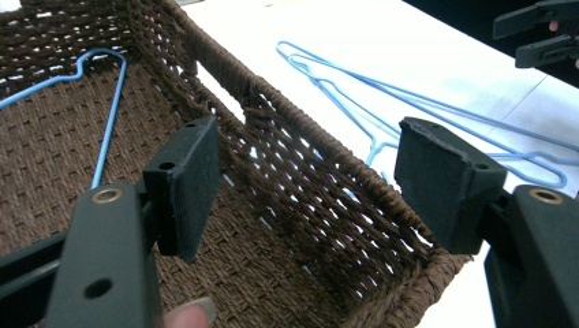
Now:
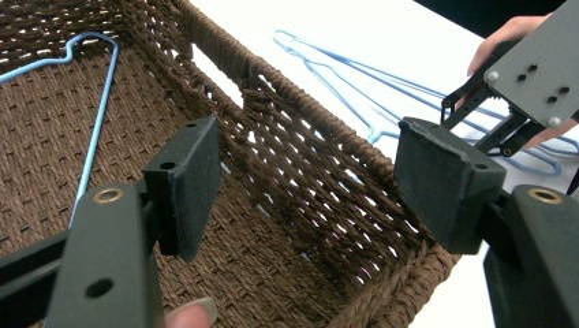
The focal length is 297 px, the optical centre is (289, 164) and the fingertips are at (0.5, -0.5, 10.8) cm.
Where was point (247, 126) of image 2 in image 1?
[249, 142]
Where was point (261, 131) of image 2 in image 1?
[262, 148]
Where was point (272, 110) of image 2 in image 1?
[272, 127]
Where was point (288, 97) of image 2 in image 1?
[287, 117]
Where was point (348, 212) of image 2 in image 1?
[346, 229]
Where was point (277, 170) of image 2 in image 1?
[278, 185]
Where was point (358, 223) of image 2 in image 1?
[356, 240]
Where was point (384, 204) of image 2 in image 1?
[380, 223]
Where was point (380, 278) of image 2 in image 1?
[377, 294]
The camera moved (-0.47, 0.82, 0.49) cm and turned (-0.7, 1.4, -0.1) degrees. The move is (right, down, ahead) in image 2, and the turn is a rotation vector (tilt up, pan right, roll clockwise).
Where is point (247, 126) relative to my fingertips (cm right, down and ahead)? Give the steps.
Same point in image 1: (249, 142)
Lens distortion: small
Corrected for the turn = (249, 142) rotated by (0.7, -1.4, 0.1) degrees = (242, 138)
Disparity in y = 138 - 126 = 12 px
Pixels from centre = 138 - 164 = -26 px
Depth = (focal length · move down - pixels from centre · move ahead) / disparity = (297 · 0.82 - (-26) · 0.49) / 12 = (243.54 - (-12.74)) / 12 = 256.28 / 12 = 21.4 cm
Right of the camera = (x - centre x) · depth / focal length = (247 - 289) · 21.4 / 297 = -3.0 cm
Down from the camera = (y - centre y) · depth / focal length = (126 - 164) · 21.4 / 297 = -2.7 cm
Offset = (right, down, depth) - fingertips = (-3.0, -2.7, 21.4) - (0.5, -0.5, 10.8) = (-3.5, -2.2, 10.6) cm
If I closed now, would that point be between the fingertips? no
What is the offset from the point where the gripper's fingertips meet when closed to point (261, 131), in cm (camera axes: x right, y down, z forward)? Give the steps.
Same point in image 1: (262, 148)
Lens distortion: small
Corrected for the turn = (262, 148) rotated by (0.7, -1.4, 0.1) degrees = (255, 144)
Disparity in y = 144 - 131 = 13 px
Pixels from centre = 144 - 164 = -20 px
Depth = (focal length · move down - pixels from centre · move ahead) / disparity = (297 · 0.82 - (-20) · 0.49) / 13 = (243.54 - (-9.8)) / 13 = 253.34 / 13 = 19.5 cm
Right of the camera = (x - centre x) · depth / focal length = (261 - 289) · 19.5 / 297 = -1.8 cm
Down from the camera = (y - centre y) · depth / focal length = (131 - 164) · 19.5 / 297 = -2.2 cm
Offset = (right, down, depth) - fingertips = (-1.8, -2.2, 19.5) - (0.5, -0.5, 10.8) = (-2.3, -1.7, 8.7) cm
If I closed now, would that point be between the fingertips? no
